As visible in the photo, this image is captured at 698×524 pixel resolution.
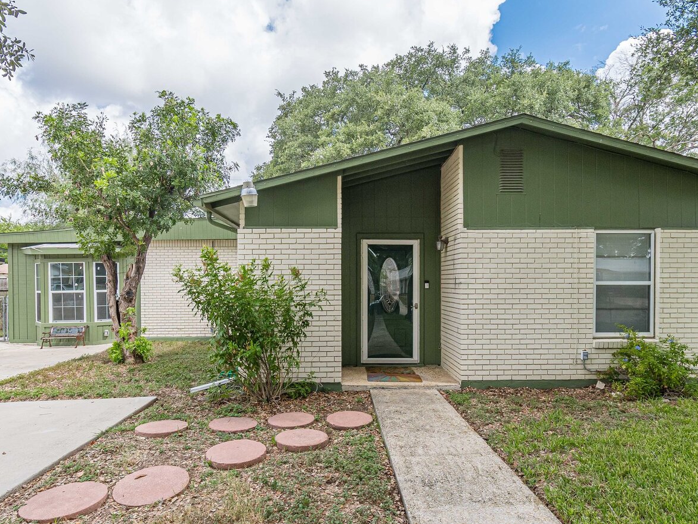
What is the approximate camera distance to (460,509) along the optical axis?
257 cm

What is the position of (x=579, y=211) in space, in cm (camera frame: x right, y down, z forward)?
(314, -67, 567)

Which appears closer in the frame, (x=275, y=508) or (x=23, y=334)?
(x=275, y=508)

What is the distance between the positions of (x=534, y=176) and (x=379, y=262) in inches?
99.7

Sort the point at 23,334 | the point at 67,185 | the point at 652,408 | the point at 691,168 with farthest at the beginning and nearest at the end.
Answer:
the point at 23,334 → the point at 67,185 → the point at 691,168 → the point at 652,408

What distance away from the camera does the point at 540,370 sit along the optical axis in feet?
18.2

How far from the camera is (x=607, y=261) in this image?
227 inches

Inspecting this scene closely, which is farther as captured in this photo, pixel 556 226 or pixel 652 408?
pixel 556 226

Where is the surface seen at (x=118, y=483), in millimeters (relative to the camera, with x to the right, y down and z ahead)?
(-1669, 1604, 2931)

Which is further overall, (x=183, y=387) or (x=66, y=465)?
(x=183, y=387)

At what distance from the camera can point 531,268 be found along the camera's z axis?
5.59 m

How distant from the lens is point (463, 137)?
543 cm

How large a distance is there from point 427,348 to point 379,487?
3936 millimetres

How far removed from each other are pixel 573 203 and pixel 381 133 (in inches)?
500

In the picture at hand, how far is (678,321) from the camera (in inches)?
221

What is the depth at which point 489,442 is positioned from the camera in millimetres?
3708

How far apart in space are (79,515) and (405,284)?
506 cm

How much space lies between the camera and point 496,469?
10.3 feet

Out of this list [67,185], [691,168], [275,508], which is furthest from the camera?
[67,185]

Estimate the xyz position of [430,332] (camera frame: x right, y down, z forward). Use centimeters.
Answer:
(132, 115, 665)

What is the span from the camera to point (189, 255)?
10.6m

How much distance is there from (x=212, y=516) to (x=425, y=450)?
5.97ft

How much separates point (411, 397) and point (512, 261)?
2.27 metres
